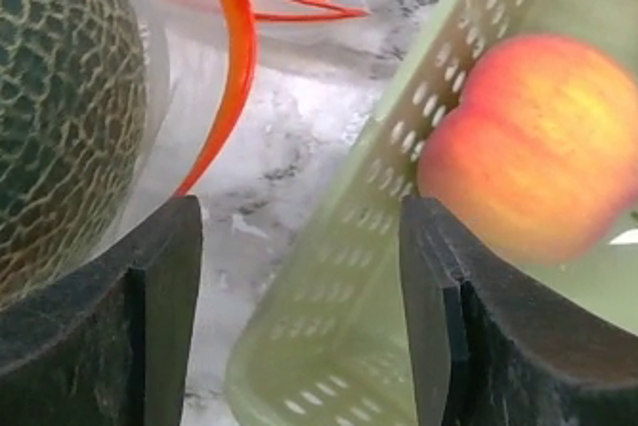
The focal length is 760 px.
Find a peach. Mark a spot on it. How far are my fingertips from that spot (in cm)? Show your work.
Where the fingertips would meet: at (299, 210), depth ≈ 14.9 cm
Peach: at (545, 151), depth ≈ 22.8 cm
Ahead = object depth − fingertip depth = 22.8 − 14.9 = 7.9 cm
Right of the fingertips ≈ 7.1 cm
Down from the fingertips ≈ -0.8 cm
Distance = √(ahead² + right² + down²) = √(7.9² + 7.1² + (-0.8)²) = 10.7 cm
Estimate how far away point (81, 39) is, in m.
0.155
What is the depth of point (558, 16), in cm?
30.5
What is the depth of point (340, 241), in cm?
25.8
